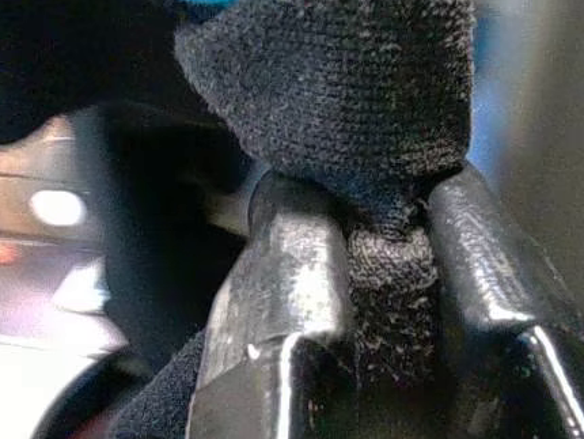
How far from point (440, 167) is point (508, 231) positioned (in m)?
0.013

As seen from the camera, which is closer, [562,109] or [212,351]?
[212,351]

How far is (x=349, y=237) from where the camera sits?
7.1cm

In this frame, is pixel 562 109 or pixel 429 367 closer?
pixel 429 367

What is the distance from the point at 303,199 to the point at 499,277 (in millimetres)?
26

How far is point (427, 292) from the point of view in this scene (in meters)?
0.068

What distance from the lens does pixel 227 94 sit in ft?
0.245

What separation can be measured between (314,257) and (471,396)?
2.4 cm

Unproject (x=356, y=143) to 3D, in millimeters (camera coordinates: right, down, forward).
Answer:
(8, -10, 68)

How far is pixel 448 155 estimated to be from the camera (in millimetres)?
74

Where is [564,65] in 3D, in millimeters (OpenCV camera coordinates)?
(64, -36, 124)

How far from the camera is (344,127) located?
0.220 feet

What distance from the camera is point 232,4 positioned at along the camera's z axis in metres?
0.067

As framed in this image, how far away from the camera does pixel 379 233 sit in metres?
0.071

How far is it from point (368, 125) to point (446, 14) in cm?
1.7

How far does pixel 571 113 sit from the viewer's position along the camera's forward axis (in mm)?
128

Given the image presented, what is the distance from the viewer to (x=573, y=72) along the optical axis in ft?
0.410

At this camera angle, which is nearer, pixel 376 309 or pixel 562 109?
pixel 376 309

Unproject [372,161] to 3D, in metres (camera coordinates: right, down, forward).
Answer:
(0.010, -0.007, 0.069)

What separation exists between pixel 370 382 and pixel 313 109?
0.036m
